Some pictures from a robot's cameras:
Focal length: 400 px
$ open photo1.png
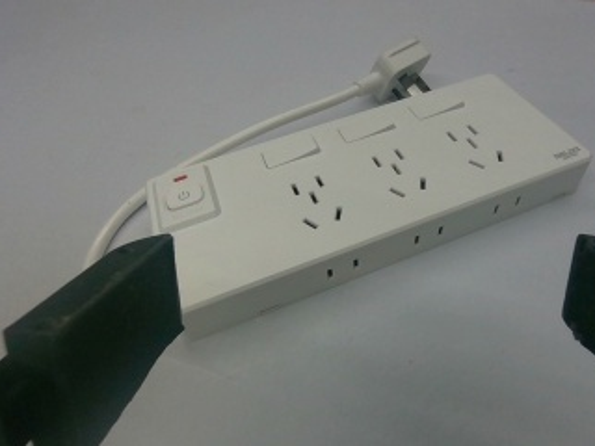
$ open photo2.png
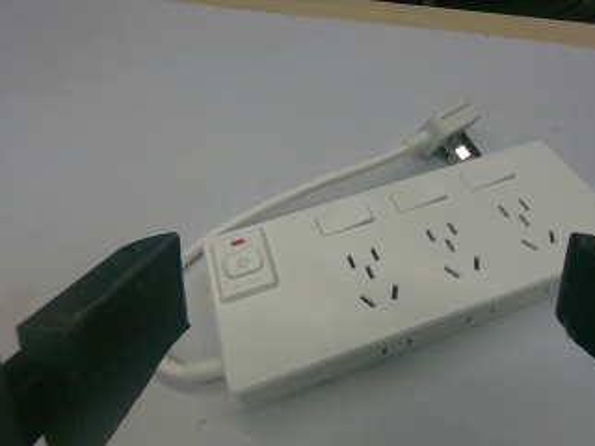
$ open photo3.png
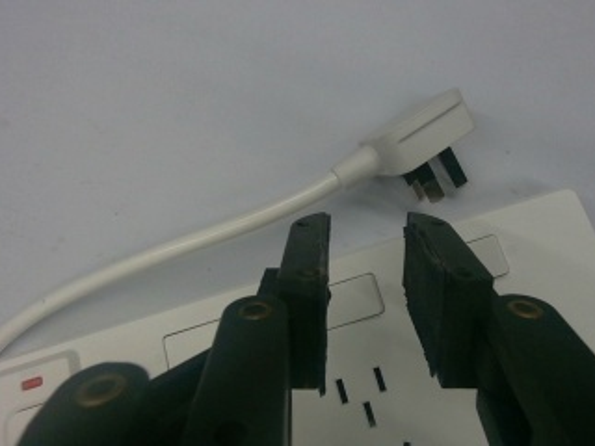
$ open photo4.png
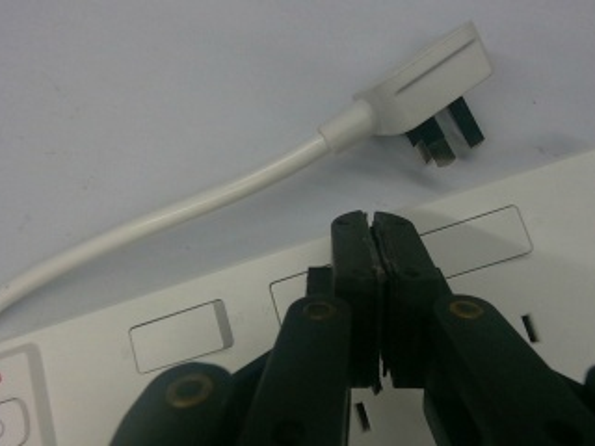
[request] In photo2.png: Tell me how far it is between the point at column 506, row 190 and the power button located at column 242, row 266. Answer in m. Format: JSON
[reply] {"estimate_m": 0.148}
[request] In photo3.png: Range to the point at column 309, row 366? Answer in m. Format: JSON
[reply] {"estimate_m": 0.081}
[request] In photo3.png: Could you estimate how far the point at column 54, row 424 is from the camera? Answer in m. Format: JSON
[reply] {"estimate_m": 0.057}
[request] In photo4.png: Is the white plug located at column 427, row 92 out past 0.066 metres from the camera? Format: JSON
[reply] {"estimate": true}
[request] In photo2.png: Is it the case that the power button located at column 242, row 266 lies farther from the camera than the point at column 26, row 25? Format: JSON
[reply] {"estimate": false}
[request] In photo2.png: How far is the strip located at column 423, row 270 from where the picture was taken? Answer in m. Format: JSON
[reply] {"estimate_m": 0.191}
